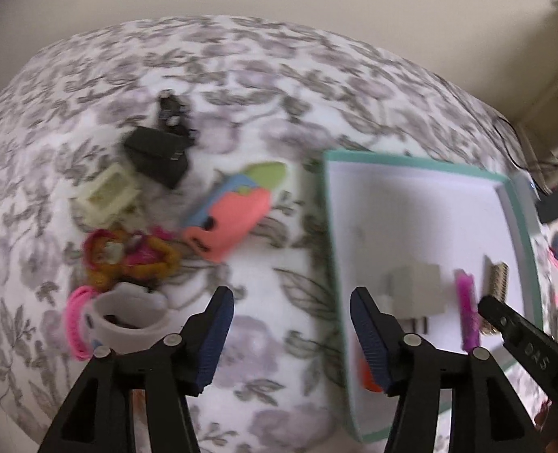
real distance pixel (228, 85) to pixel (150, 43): 8.0 inches
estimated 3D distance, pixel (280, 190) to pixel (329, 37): 12.7 inches
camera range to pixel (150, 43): 11.0 inches
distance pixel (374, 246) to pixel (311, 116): 5.8 inches
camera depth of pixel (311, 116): 9.5 inches
